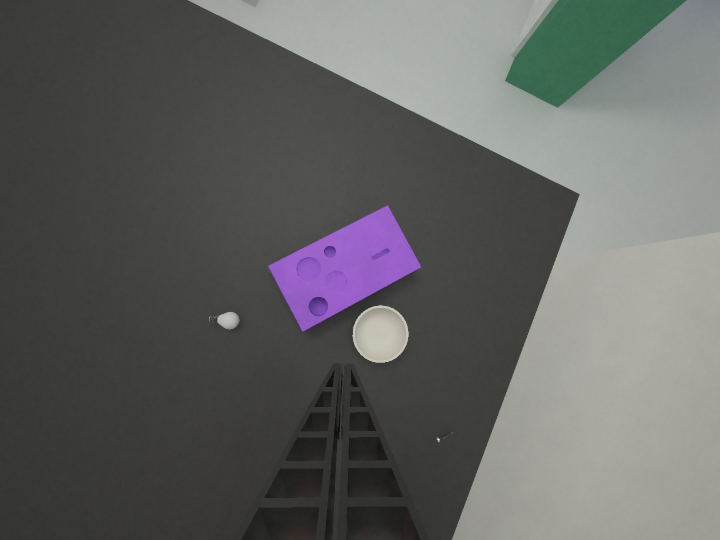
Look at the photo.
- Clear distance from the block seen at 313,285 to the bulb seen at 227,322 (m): 0.07 m
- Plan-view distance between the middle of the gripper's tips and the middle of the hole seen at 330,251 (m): 0.10 m
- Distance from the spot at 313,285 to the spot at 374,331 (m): 0.12 m
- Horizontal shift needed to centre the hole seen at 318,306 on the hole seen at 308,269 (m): 0.05 m
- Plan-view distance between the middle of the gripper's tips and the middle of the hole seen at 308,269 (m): 0.08 m
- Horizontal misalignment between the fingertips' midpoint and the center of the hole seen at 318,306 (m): 0.03 m
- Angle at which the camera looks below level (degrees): 83°
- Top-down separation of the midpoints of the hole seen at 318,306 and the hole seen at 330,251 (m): 0.08 m
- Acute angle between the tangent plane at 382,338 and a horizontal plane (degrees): 1°
